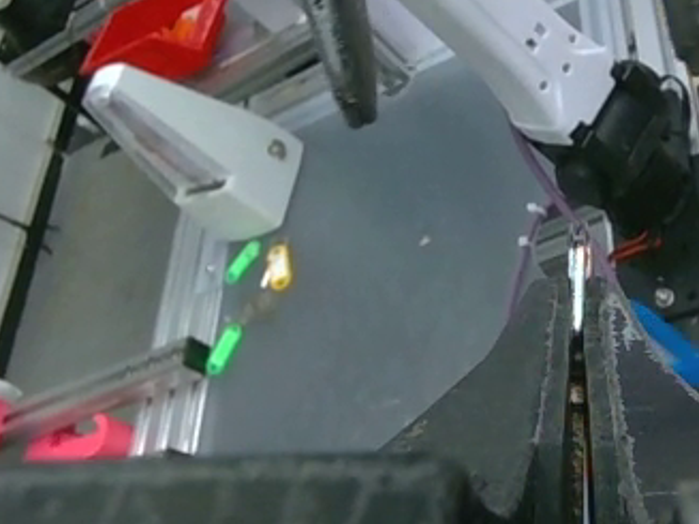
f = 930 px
Comparing the spot at pixel (516, 441) with the spot at pixel (424, 86), the nearer to the camera is the spot at pixel (516, 441).
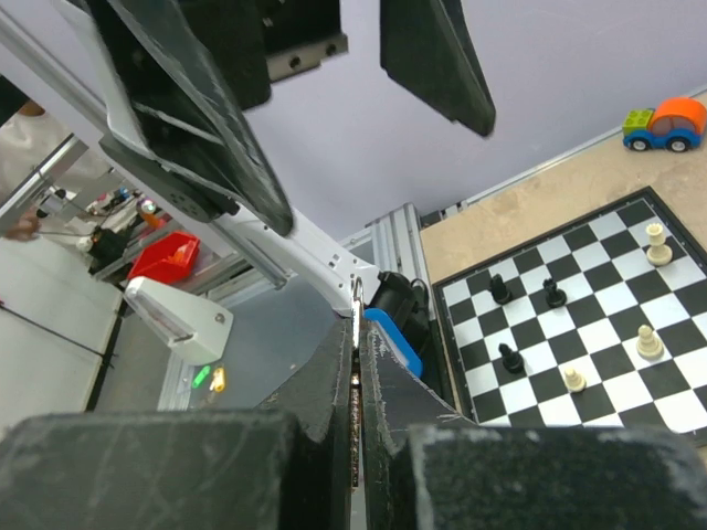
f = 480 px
Comparing the spot at pixel (681, 352) with the spot at pixel (86, 76), the nearer to the camera is the spot at pixel (681, 352).
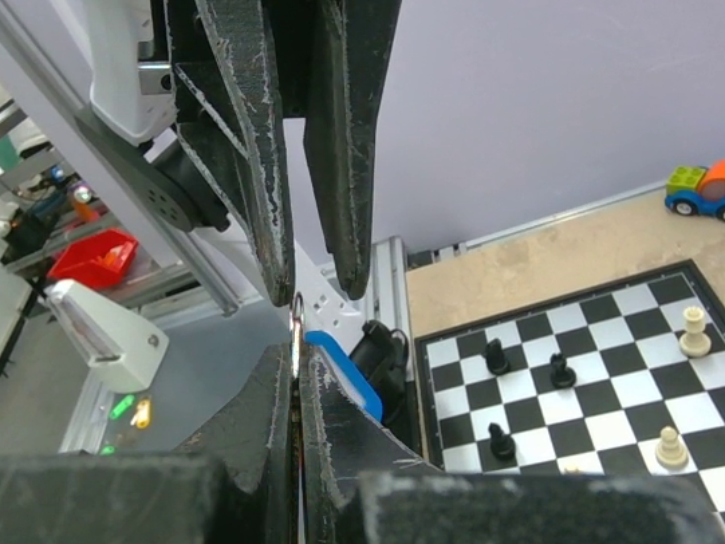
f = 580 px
Comparing the spot at pixel (85, 236) with the spot at pixel (23, 287), the nearer to the camera is the spot at pixel (85, 236).
